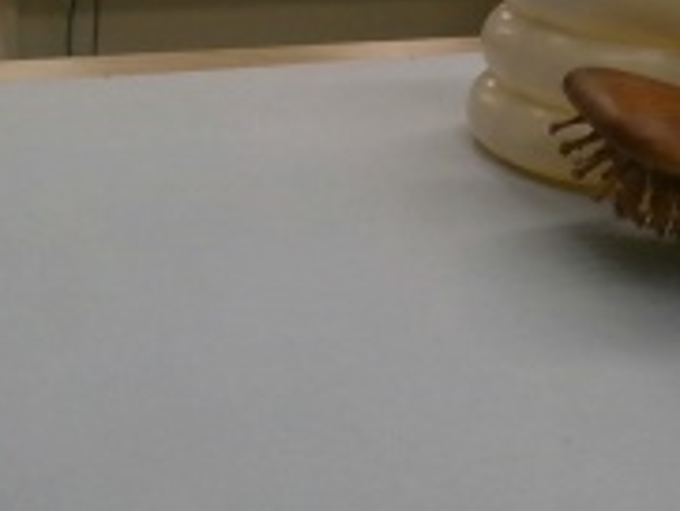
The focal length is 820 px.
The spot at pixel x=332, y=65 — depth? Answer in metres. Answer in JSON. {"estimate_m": 0.500}
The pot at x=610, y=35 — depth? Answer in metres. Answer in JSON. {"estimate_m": 0.343}
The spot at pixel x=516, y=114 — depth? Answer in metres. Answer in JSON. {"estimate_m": 0.377}
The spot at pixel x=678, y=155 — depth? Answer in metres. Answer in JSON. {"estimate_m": 0.269}
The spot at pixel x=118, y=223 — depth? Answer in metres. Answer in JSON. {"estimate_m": 0.294}
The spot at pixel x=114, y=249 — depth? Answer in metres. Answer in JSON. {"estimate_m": 0.278}
